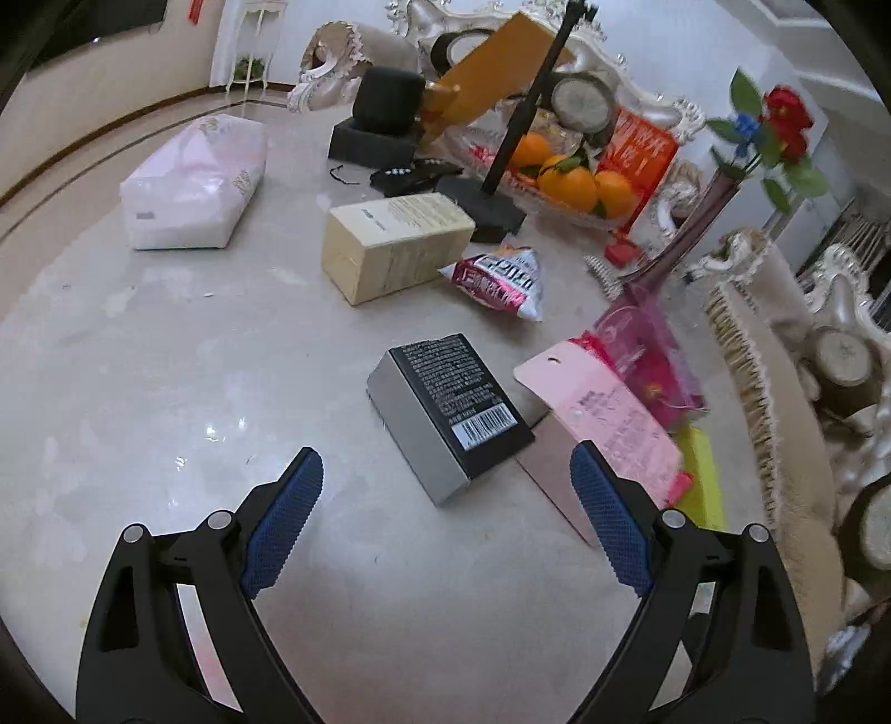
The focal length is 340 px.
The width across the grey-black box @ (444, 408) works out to 54 millimetres.
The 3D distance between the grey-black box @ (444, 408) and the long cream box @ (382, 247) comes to 102 millimetres.
